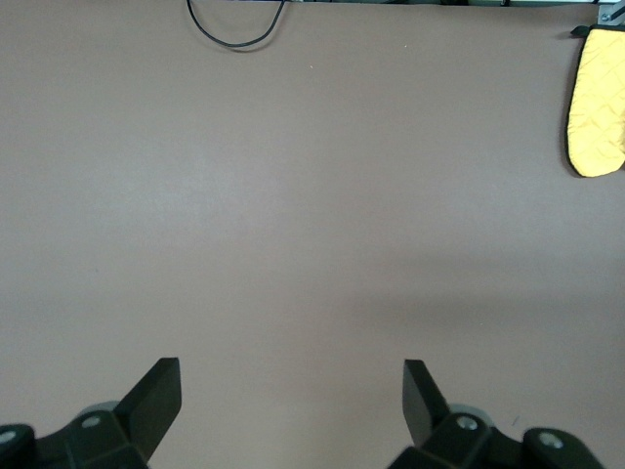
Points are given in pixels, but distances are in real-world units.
spatial distance pixel (348,21) to pixel (224,221) - 38.1 cm
pixel (469,259) depth - 62.4 cm
closer to camera (pixel (163,387) vs pixel (224,221)) - pixel (163,387)
estimated depth of pixel (348,21) - 60.7 cm
depth of pixel (370,137) - 61.5 cm
camera range to pixel (484,110) - 61.3 cm
